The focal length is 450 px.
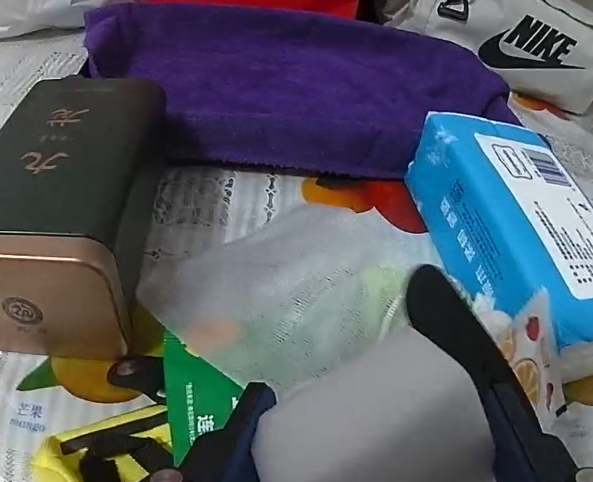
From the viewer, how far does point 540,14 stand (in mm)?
395

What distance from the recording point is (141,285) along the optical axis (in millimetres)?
199

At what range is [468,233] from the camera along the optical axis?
0.213 metres

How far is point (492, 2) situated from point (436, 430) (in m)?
0.462

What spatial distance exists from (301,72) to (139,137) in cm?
22.1

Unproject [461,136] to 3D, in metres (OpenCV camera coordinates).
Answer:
(0.089, -0.059, 0.229)

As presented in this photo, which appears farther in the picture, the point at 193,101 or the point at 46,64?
the point at 46,64

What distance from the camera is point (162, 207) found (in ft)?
0.777

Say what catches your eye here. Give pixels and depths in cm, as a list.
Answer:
- black strap [457,334]: 11.0 cm
- purple towel [298,88]: 34.6 cm
- yellow pouch [73,457]: 12.2 cm
- grey Nike bag [515,22]: 40.1 cm
- white sponge block [385,450]: 8.6 cm

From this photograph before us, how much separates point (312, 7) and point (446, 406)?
1.426 feet

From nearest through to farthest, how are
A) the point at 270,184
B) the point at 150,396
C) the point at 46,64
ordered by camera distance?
the point at 150,396, the point at 270,184, the point at 46,64

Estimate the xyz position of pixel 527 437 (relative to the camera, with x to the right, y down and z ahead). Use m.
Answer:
(0.048, 0.042, 0.079)

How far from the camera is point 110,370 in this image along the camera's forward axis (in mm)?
169

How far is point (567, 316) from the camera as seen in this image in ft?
0.509

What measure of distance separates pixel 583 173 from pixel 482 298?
0.270m

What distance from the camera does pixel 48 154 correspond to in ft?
0.524

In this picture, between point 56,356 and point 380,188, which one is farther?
point 380,188

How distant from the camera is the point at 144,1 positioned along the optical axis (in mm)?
427
